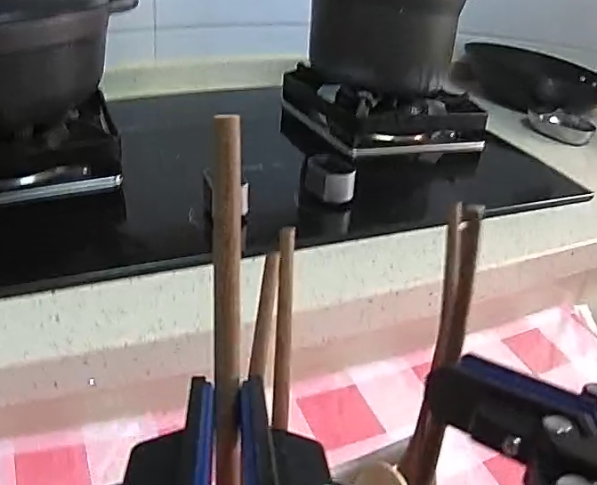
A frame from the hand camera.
what is distance of pixel (x=331, y=246) to the camera -> ~46.5 cm
In this photo, does pixel (x=28, y=342) lie less than 10 cm from the point the shot was taken from? Return a boolean. -> false
Measure the straight-line distance from pixel (x=307, y=418) to pixel (x=147, y=401). -> ~12.6 cm
Which of the two, pixel (x=147, y=401) or pixel (x=466, y=22), is further from the camera? -> pixel (x=466, y=22)
How big is the depth gap between pixel (x=35, y=252) and pixel (x=31, y=327)? -> ~7.4 cm
depth of pixel (x=307, y=418) -> ~41.9 cm
In the actual world, pixel (x=35, y=252) is how far from pixel (x=31, y=327)? -> ~9.6 cm
